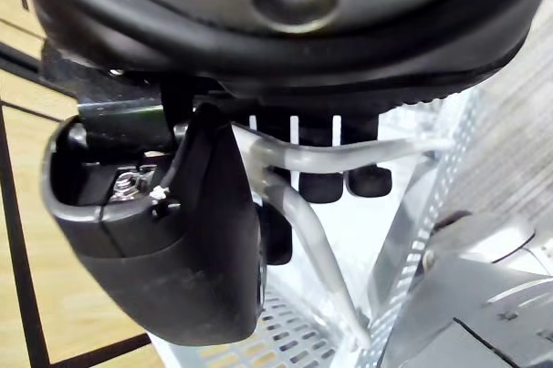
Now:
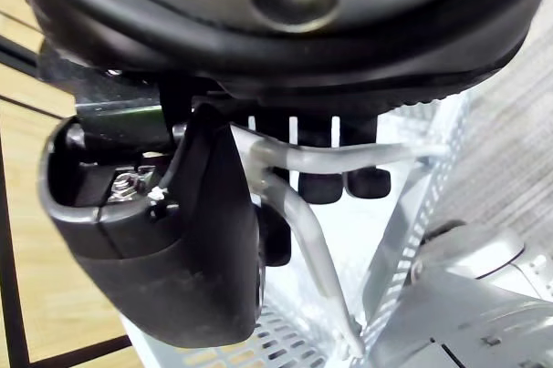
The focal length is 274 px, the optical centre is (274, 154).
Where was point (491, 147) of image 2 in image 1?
[494, 137]
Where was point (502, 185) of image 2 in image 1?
[506, 174]
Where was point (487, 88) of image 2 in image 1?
[489, 79]
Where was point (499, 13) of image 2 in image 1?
on the gripper
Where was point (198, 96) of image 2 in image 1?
on the gripper
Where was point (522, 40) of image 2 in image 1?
on the gripper
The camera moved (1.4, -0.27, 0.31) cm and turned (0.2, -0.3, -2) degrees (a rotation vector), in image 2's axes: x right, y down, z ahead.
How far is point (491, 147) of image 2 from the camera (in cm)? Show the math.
In image 1: (494, 137)
Lens distortion: small
Without the rotation = (494, 137) rotated by (-0.2, 0.3, 2) degrees = (497, 146)
Parallax in x = 497 − 491 = 6 px, too small to triangulate
Depth by eye ≈ 49.9 cm
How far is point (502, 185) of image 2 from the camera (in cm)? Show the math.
In image 1: (506, 174)
Lens distortion: small
Without the rotation = (506, 174) rotated by (-0.2, 0.3, 2) degrees = (508, 183)
Parallax in x = 508 − 502 = 6 px, too small to triangulate
Depth by eye ≈ 48.8 cm
